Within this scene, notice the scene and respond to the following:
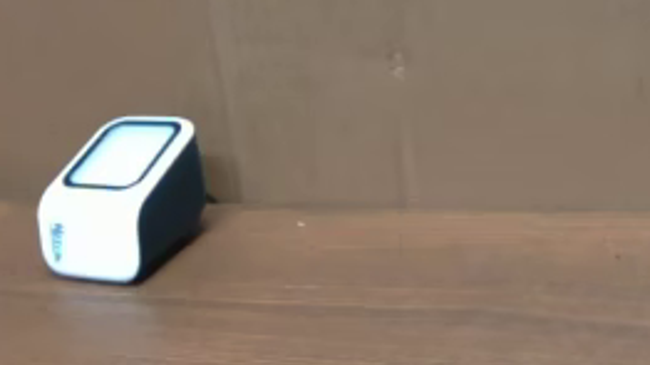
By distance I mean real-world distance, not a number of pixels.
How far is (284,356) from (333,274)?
104 mm

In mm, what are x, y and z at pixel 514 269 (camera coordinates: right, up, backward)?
(128, -59, -533)

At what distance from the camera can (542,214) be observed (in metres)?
0.61

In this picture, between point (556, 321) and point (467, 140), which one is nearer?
point (556, 321)

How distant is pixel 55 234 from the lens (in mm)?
590

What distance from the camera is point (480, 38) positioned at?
58.7 centimetres

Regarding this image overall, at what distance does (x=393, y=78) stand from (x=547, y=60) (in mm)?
115

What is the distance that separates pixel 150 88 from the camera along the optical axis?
0.70 metres

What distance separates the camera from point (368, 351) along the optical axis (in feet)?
1.52

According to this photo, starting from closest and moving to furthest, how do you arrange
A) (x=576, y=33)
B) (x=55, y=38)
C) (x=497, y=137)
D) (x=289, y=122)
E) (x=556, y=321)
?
(x=556, y=321)
(x=576, y=33)
(x=497, y=137)
(x=289, y=122)
(x=55, y=38)

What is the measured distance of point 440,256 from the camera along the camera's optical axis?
0.57 meters

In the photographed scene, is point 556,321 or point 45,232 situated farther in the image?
point 45,232

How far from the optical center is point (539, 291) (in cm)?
50.3

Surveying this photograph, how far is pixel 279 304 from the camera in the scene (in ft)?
1.73

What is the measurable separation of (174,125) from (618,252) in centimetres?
34.1

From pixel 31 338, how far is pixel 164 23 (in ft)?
0.91

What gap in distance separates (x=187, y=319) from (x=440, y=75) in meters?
0.26

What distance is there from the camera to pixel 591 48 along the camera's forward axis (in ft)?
1.85

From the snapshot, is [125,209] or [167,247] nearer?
[125,209]

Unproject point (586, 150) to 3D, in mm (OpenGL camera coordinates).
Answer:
(194, 23, -590)

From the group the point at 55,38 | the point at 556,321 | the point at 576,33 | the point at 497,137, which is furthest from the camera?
the point at 55,38

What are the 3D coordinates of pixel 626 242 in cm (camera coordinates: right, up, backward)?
(21.1, -4.2, -55.1)

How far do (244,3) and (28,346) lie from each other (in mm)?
300
